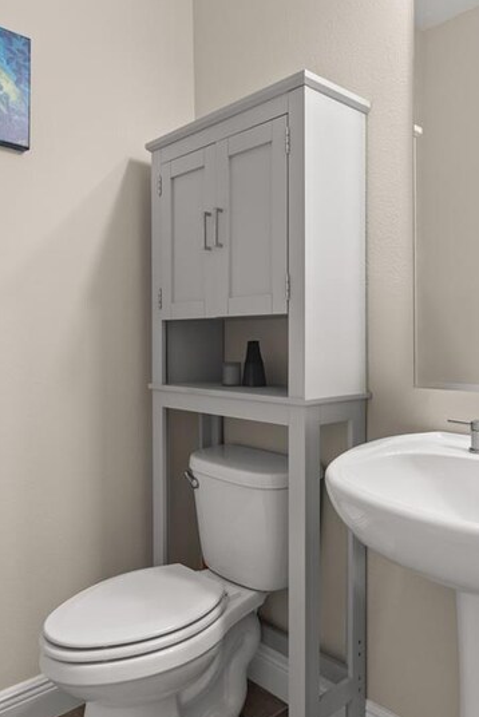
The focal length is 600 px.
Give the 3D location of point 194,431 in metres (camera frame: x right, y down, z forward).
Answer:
(-0.15, 0.26, 2.09)

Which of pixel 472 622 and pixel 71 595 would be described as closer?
pixel 472 622

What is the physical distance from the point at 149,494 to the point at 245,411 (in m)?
0.62

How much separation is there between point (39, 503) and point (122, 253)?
800 millimetres

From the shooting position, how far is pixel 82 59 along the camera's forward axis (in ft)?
6.05

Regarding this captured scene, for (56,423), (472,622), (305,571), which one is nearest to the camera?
(472,622)

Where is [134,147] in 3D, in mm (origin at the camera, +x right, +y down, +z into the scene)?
(-328, -662, 1968)

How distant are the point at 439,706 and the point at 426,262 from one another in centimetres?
107

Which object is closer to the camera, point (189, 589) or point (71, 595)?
point (189, 589)

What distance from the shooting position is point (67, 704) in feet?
5.72

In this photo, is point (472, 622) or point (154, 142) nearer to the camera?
point (472, 622)

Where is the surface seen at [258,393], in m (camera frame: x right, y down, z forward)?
(0.05, 0.09, 1.52)

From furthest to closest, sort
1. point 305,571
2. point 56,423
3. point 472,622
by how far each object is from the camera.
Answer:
point 56,423 > point 305,571 > point 472,622

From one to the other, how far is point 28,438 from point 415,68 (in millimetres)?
1383

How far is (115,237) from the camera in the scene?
1919 millimetres

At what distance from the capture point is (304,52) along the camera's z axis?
173cm

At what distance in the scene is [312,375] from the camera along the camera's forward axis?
1.39m

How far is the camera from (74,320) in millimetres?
1811

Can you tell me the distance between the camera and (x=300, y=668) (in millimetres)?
1362

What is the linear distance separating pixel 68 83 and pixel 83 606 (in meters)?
1.44

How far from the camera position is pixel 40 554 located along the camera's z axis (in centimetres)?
172

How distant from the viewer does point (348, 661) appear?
1511 millimetres

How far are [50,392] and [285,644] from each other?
3.35 ft
